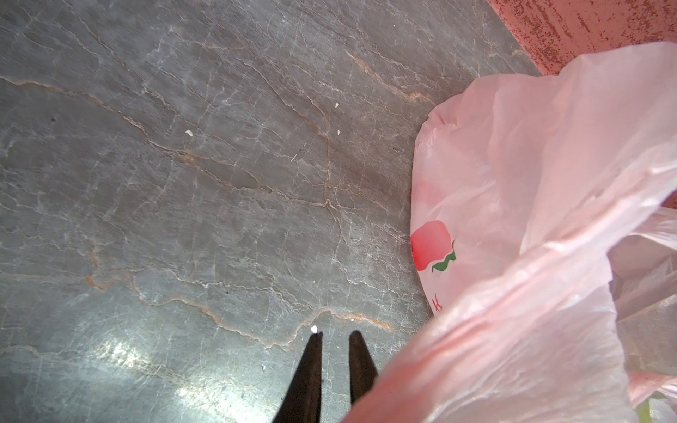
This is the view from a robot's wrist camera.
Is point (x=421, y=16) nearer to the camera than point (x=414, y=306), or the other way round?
Point (x=414, y=306).
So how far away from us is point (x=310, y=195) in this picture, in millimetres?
231 mm.
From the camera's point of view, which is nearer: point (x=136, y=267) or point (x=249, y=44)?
Point (x=136, y=267).
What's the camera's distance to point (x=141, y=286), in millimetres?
171 mm.
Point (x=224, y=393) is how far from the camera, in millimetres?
180 mm.
